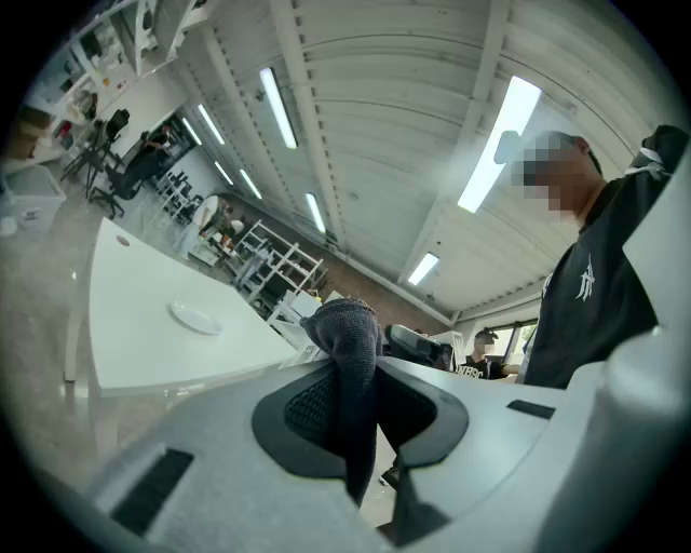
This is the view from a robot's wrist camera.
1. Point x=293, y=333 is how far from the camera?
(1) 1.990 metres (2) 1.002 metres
1
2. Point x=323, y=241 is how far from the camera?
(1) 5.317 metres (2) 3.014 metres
1
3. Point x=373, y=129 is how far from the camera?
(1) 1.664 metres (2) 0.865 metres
1
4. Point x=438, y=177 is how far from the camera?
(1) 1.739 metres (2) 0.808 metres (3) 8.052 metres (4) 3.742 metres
1
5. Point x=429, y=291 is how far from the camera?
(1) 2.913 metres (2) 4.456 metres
2
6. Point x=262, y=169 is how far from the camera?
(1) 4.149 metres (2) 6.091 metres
1
